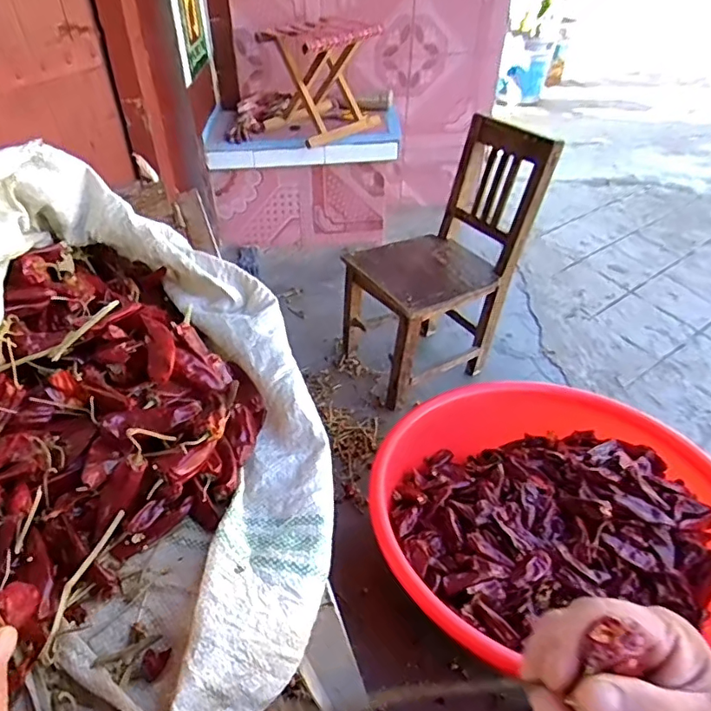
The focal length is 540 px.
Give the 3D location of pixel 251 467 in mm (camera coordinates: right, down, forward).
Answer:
(-99, 105, 486)

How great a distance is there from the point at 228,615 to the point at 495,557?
61.1cm

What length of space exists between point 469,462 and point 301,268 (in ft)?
3.029

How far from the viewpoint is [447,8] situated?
4.777 ft

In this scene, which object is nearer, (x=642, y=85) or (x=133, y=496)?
(x=133, y=496)

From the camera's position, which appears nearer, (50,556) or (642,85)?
(50,556)

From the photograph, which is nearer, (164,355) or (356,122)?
(164,355)

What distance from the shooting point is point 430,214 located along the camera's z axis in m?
1.914

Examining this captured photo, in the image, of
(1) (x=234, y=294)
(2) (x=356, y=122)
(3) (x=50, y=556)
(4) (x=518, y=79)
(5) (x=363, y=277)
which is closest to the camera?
(3) (x=50, y=556)

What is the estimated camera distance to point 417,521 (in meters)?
0.953

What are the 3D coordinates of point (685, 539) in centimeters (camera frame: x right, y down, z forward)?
(48.7, 28.3, 86.5)

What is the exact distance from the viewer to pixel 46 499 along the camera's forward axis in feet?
1.354

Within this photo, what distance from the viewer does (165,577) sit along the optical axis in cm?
39.0

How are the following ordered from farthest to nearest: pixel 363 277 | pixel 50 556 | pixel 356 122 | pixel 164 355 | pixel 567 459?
pixel 356 122
pixel 363 277
pixel 567 459
pixel 164 355
pixel 50 556

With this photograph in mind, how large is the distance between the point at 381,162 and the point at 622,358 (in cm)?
80.6

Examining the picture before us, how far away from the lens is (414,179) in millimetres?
1862

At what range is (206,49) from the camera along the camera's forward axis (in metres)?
1.562

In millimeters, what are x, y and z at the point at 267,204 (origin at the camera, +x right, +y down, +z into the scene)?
(-291, -468, 1757)

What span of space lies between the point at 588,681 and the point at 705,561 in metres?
0.743

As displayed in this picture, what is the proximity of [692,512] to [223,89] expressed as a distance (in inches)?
62.98

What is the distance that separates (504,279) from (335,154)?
0.675 meters

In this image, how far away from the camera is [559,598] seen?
830mm

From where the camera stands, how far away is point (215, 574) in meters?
0.358
